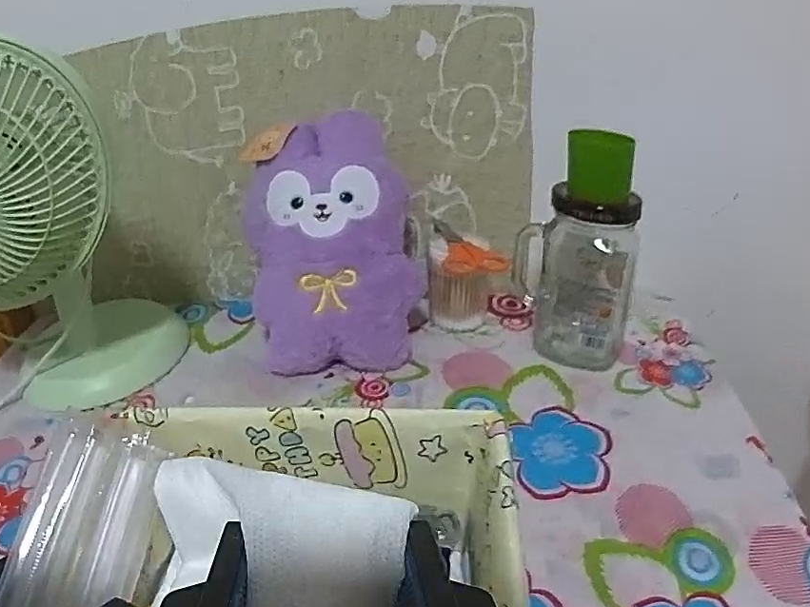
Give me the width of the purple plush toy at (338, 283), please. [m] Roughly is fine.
Approx. 0.12 meters
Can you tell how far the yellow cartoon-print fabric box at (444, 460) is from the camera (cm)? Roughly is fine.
Approx. 28 centimeters
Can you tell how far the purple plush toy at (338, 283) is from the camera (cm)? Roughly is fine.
Approx. 44 centimeters
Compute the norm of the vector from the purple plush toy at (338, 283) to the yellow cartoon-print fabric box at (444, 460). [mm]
Approx. 206 millimeters
